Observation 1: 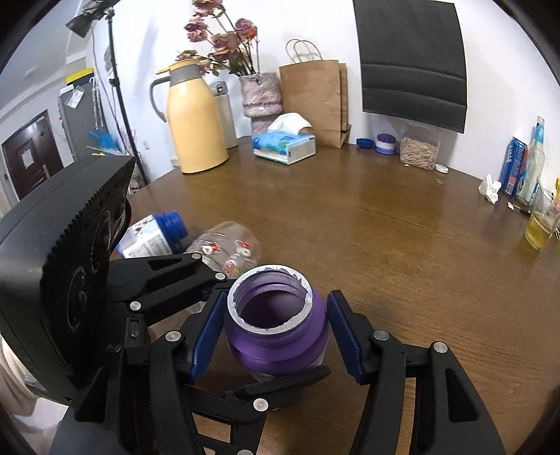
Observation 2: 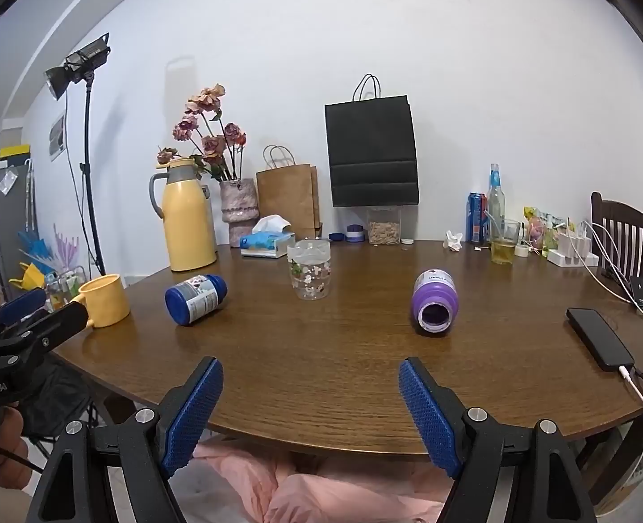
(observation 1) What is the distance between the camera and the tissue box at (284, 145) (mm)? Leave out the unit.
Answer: 447
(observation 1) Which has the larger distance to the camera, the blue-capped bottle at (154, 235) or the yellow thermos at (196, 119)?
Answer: yellow thermos
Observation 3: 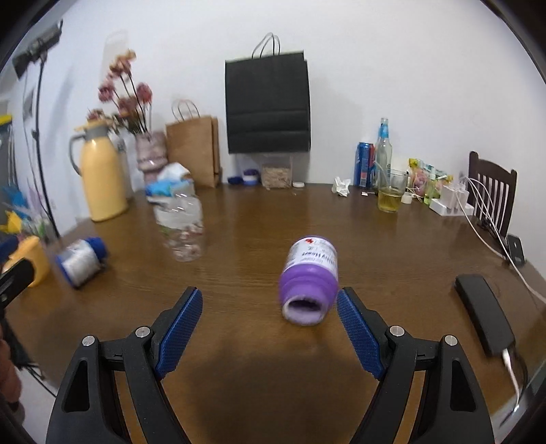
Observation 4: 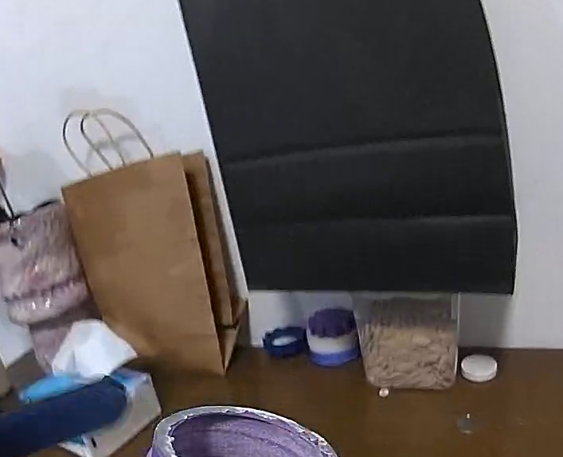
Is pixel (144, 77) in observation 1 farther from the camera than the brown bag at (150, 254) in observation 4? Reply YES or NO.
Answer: YES
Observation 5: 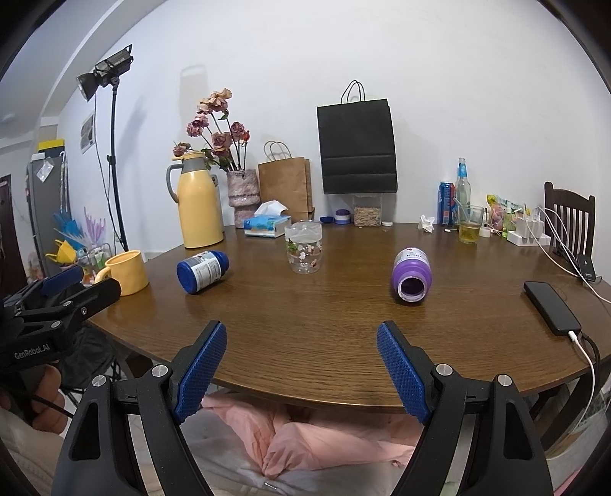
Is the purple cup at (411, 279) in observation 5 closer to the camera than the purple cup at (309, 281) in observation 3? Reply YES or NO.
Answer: NO
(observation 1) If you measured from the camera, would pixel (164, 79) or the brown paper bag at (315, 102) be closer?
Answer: pixel (164, 79)
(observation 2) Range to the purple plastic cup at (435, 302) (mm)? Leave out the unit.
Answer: 298
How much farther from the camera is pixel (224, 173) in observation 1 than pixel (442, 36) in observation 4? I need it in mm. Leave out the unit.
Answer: 148
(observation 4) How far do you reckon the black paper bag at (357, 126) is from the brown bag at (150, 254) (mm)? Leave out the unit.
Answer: 298
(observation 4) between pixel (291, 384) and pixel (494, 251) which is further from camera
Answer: pixel (291, 384)
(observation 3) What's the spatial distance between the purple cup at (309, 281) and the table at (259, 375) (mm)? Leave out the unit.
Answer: 100
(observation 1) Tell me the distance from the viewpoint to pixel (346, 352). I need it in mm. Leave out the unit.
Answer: 80
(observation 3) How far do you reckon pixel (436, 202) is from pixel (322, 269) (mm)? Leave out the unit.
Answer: 558
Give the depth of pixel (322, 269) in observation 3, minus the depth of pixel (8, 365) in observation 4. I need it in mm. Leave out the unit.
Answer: -491
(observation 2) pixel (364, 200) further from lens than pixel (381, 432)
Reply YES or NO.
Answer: YES
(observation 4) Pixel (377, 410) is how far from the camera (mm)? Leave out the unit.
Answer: 437
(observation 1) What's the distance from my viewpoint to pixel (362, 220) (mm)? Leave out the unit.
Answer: 293
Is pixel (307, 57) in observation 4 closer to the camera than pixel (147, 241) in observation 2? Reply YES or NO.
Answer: YES
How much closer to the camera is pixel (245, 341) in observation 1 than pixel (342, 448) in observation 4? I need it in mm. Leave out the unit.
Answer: 296
